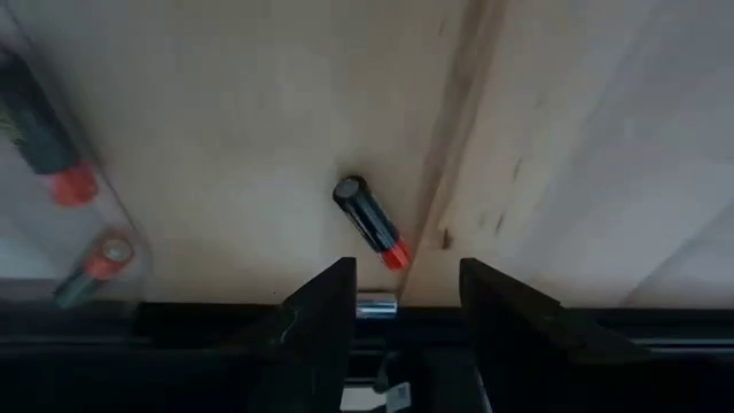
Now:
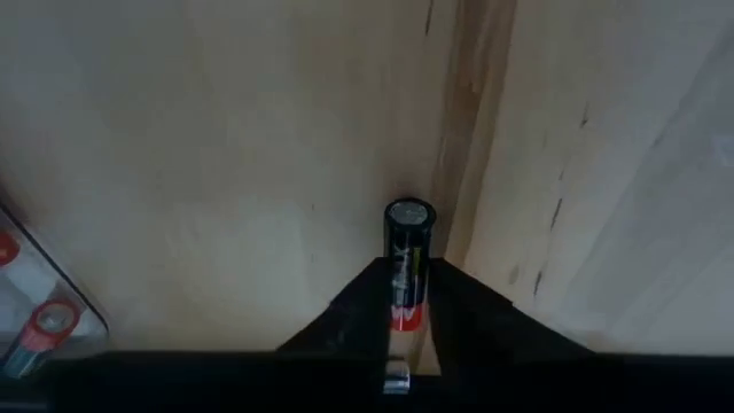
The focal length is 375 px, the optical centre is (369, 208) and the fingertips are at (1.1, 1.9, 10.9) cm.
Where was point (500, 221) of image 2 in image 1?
[476, 174]
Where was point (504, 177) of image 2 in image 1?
[482, 140]
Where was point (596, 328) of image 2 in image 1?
[537, 264]
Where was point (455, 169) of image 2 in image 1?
[449, 133]
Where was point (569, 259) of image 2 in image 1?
[522, 207]
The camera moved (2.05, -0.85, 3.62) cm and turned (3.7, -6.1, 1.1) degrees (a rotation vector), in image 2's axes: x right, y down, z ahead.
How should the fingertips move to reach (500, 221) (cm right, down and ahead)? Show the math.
In image 1: (476, 174)
Lens distortion: small
Without the rotation = (476, 174) rotated by (-3.7, 6.1, -1.1) degrees = (520, 195)
Shift in y = 195 - 221 = -26 px
Pixels from centre = 195 - 208 = -13 px
Depth = (focal length * move down - pixels from centre * move ahead) / shift = (375 * (-0.85) - (-13) * 3.62) / (-26) = (-318.75 - (-47.06)) / (-26) = -271.69 / (-26) = 10.4 cm
Right of the camera = (x - centre x) * depth / focal length = (500 - 369) * 10.4 / 375 = 3.6 cm
Down from the camera = (y - centre y) * depth / focal length = (221 - 208) * 10.4 / 375 = 0.4 cm
Offset = (right, down, depth) - fingertips = (3.6, 0.4, 10.4) - (1.1, 1.9, 10.9) = (2.5, -1.5, -0.5) cm
If I closed now, would that point be between the fingertips? maybe
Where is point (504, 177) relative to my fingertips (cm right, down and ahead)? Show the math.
In image 1: (482, 140)
Lens distortion: small
Without the rotation = (482, 140) rotated by (-3.7, 6.1, -1.1) degrees = (525, 160)
Shift in x = 525 - 504 = 21 px
Pixels from centre = 525 - 369 = 156 px
Depth = (focal length * move right - pixels from centre * move ahead) / shift = (375 * 2.05 - 156 * 3.62) / 21 = (768.75 - 564.72) / 21 = 204.03 / 21 = 9.7 cm
Right of the camera = (x - centre x) * depth / focal length = (504 - 369) * 9.7 / 375 = 3.5 cm
Down from the camera = (y - centre y) * depth / focal length = (177 - 208) * 9.7 / 375 = -0.8 cm
Offset = (right, down, depth) - fingertips = (3.5, -0.8, 9.7) - (1.1, 1.9, 10.9) = (2.4, -2.7, -1.2) cm
If I closed now, would that point be between the fingertips? no
